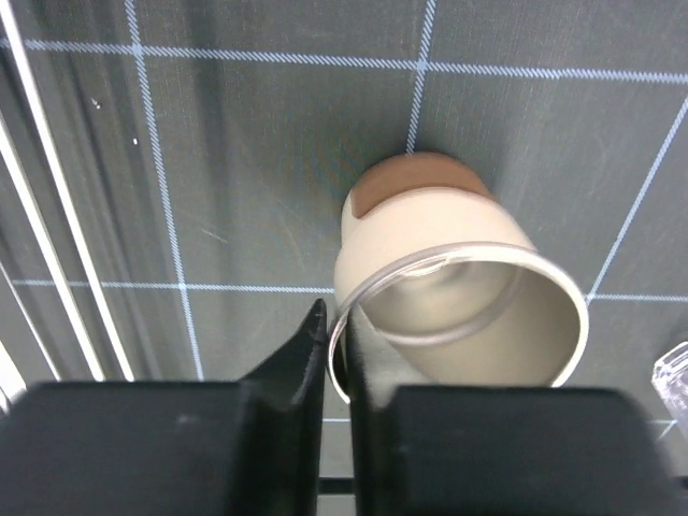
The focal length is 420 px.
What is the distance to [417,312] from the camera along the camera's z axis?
0.174 m

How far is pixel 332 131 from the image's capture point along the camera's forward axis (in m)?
0.170

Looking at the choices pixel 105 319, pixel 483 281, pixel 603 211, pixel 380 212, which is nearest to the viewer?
pixel 380 212

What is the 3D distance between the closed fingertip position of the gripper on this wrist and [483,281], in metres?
0.064

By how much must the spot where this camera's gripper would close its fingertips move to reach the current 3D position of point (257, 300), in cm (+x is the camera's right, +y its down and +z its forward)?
(-4.2, 0.3, 6.9)

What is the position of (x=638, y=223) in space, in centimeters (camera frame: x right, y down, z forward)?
(13.9, -1.8, 19.8)

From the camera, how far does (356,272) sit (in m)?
0.123

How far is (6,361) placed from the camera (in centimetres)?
23.7

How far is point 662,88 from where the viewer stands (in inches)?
6.45

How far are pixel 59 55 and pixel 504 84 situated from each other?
0.166m

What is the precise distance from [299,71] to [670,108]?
0.488 ft

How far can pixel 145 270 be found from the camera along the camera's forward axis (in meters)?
0.206

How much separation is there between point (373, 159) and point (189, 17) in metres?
0.085

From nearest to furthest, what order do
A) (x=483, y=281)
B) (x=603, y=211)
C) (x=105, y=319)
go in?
1. (x=483, y=281)
2. (x=603, y=211)
3. (x=105, y=319)

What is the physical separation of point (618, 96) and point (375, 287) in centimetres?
13.4

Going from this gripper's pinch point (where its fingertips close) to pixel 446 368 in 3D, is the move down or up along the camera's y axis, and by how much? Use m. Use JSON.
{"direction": "down", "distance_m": 0.023}

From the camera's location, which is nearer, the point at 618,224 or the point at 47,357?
the point at 618,224

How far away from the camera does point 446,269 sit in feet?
0.586

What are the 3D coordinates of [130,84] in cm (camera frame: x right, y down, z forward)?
(-8.1, -6.7, 15.8)

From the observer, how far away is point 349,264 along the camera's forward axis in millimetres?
130

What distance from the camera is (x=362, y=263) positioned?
0.122m

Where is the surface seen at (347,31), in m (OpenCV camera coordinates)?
(0.001, -0.082, 0.150)

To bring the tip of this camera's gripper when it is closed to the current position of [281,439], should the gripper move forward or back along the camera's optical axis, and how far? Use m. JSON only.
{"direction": "back", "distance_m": 0.101}

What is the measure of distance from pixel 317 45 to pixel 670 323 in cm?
23.9

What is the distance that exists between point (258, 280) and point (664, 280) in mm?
210

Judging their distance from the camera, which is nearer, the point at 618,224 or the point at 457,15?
the point at 457,15

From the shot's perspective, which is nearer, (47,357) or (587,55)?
(587,55)
